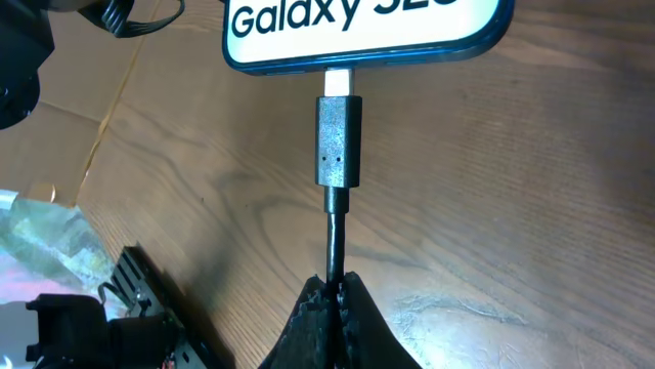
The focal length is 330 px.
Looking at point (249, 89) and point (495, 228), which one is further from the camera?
point (249, 89)

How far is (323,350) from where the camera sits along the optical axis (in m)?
0.06

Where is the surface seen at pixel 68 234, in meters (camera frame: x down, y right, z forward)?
(0.124, -0.624, 0.800)

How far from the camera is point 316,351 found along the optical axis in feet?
0.20

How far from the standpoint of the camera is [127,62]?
0.78m

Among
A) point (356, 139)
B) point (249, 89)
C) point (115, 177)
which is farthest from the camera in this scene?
point (115, 177)

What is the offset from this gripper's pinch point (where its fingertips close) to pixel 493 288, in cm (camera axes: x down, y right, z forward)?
(3.9, 11.9, 13.7)

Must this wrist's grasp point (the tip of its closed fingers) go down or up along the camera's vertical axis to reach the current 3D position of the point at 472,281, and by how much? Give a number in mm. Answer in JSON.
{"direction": "down", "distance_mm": 37}

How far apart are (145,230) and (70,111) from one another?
405mm

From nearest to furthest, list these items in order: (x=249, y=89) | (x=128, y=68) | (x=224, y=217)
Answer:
(x=224, y=217)
(x=249, y=89)
(x=128, y=68)

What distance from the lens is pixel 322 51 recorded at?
0.08 m

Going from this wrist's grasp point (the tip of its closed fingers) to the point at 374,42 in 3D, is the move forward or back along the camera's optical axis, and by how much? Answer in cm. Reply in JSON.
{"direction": "back", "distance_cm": 1.9}

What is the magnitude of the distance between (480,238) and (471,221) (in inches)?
0.54

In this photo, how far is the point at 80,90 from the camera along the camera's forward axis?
732mm

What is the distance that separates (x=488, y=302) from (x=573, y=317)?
0.158ft

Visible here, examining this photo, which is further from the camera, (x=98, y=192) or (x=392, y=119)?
(x=98, y=192)

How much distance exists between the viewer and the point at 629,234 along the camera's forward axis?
19.7 cm

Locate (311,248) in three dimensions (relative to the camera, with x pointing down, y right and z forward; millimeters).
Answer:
(66, -13, 335)

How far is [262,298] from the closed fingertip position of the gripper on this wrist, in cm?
28.5

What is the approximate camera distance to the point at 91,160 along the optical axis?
78.2 cm

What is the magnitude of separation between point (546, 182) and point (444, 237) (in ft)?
0.26

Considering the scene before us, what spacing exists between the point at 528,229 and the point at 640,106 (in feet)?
0.34

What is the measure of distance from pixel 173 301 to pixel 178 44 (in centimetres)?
48.7

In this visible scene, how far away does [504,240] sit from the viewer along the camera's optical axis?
9.28 inches

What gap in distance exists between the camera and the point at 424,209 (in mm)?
276

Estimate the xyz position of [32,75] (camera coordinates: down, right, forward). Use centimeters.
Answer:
(-5.1, -13.9, 15.7)

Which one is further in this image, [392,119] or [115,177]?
[115,177]
